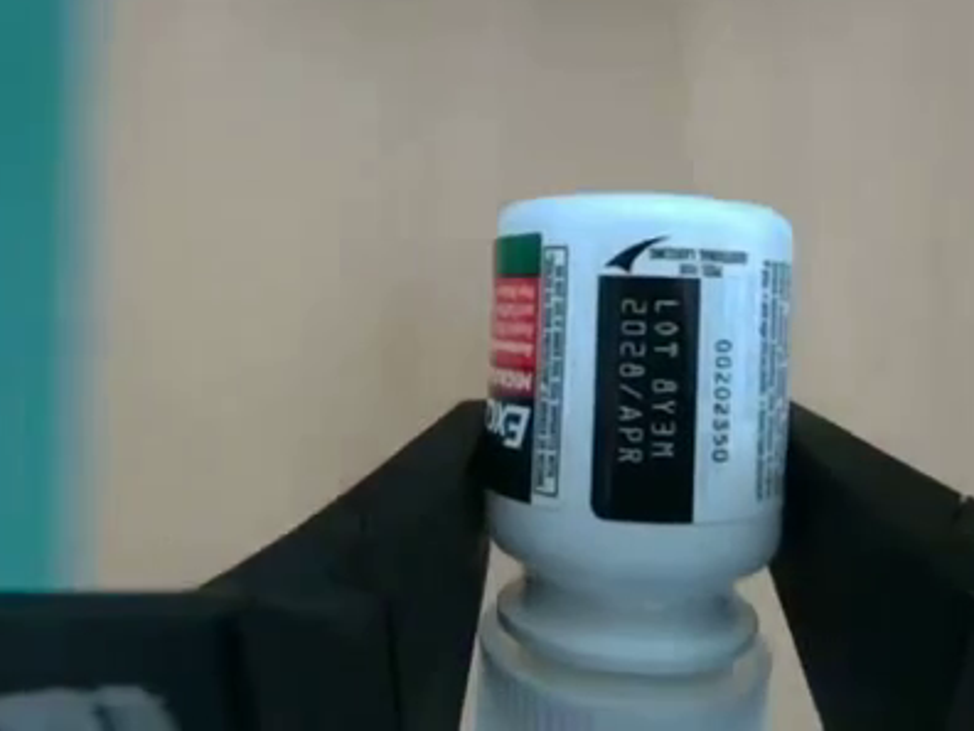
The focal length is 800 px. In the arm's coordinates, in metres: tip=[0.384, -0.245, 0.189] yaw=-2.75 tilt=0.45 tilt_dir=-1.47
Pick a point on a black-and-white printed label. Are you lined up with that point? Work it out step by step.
Black-and-white printed label: pixel (640, 424)
Spot straight below the gripper: (617, 424)
Offset right in the picture ~ -0.005 m, after correcting for the viewing angle (in raw pixels, the point is right of the landing spot)
Offset up in the picture ~ 0.002 m
Picture right, in the arm's axes = (cos(yaw), sin(yaw)) = (cos(-2.75), sin(-2.75)) = (-0.924, -0.382)
Picture up, in the arm's axes = (-sin(yaw), cos(yaw)) = (0.382, -0.924)
Move = offset right * picture right + offset up * picture up = -0.005 * (-0.924, -0.382) + 0.002 * (0.382, -0.924) = (0.005, 0.000) m
New position = tip + move = (0.384, -0.245) + (0.005, 0.000) = (0.389, -0.245) m
Distance to move = sqrt(0.005**2 + 0.000**2) = 0.005 m
Lined up (within 0.02 m)? 0.005 < 0.02, so yes
